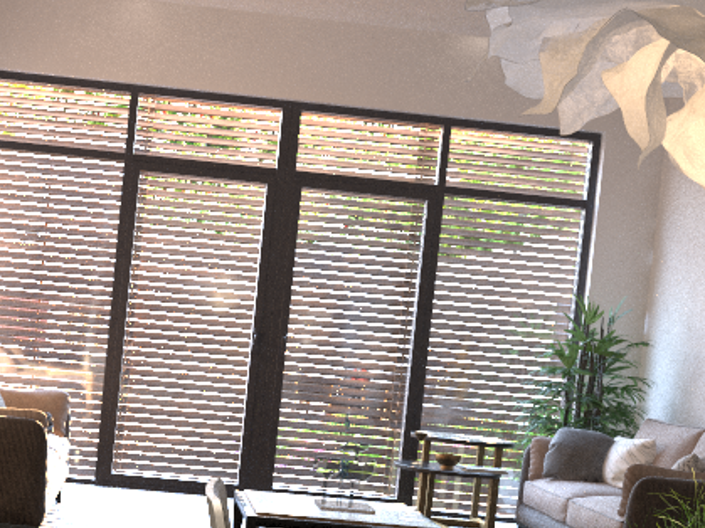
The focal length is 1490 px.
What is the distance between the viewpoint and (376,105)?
10917 mm

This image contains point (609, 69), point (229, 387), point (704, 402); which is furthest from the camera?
point (229, 387)

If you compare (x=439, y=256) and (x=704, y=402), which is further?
(x=439, y=256)

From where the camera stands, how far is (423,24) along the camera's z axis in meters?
10.4

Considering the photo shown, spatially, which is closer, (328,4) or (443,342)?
(328,4)

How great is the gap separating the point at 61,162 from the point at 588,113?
27.2 ft

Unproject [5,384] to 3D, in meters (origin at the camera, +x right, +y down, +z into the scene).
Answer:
(-2.52, 0.87, 10.65)

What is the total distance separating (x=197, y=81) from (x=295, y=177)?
38.6 inches

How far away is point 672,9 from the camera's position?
7.68 ft

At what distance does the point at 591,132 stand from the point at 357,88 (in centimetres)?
175

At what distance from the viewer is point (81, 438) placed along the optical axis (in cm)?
1071

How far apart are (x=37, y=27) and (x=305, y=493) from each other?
3859 mm

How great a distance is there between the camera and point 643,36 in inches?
108

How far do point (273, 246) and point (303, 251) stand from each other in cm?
24

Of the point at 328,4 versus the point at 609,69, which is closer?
the point at 609,69

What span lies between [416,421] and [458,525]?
90cm

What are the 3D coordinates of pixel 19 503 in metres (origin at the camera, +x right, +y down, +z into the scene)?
(-1.64, 1.18, 7.17)

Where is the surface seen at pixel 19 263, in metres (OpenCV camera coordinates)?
(-2.41, -0.01, 10.69)

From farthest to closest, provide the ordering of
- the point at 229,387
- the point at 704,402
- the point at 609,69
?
1. the point at 229,387
2. the point at 704,402
3. the point at 609,69

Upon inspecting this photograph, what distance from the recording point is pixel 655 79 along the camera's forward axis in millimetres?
2350

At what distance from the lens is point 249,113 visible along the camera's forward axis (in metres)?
11.0

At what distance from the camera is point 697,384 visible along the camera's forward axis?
995 centimetres

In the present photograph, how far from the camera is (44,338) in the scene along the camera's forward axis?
35.1ft
